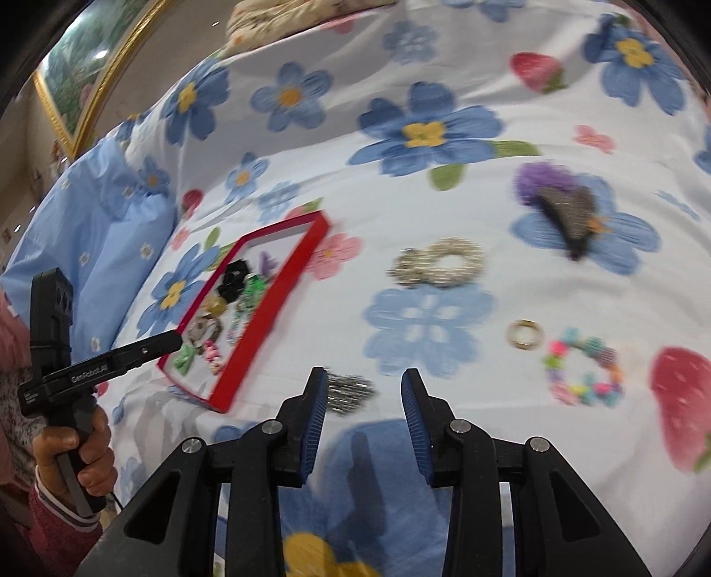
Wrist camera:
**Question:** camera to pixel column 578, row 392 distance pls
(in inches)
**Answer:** 5.1 in.

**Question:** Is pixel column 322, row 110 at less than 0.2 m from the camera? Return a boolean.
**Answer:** False

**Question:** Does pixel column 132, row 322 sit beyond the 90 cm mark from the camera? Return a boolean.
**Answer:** False

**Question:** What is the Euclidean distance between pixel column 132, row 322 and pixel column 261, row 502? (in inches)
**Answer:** 29.2 in.

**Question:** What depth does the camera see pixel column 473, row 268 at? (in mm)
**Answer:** 227 mm.

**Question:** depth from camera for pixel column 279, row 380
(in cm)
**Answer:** 24.3 cm.

